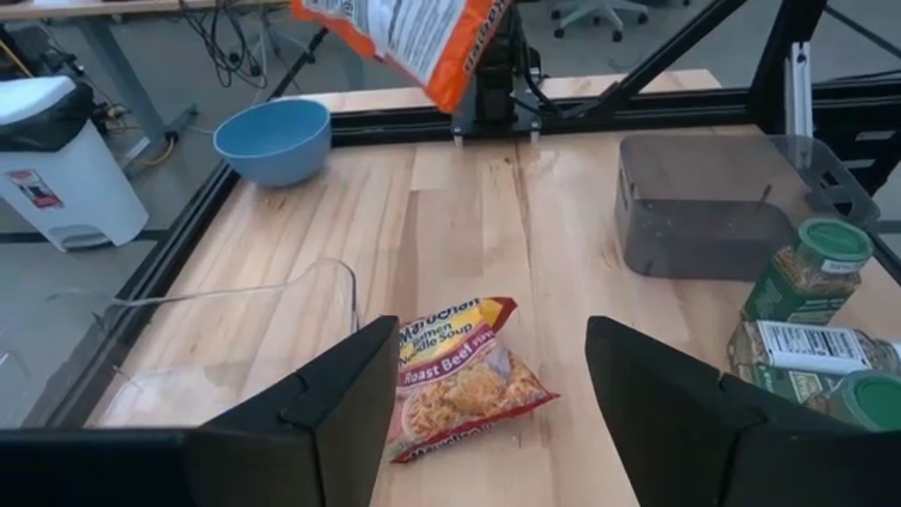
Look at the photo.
<question>Turned a quarter turn counterclockwise, would the green-lidded spice jar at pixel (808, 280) sit above the packet at pixel (468, 386) in the picture?</question>
<answer>yes</answer>
<question>After rotating the frame by 180°, which direction from the packet at pixel (468, 386), left or right, would you look to find the green-lidded spice jar?</question>
<answer>left</answer>
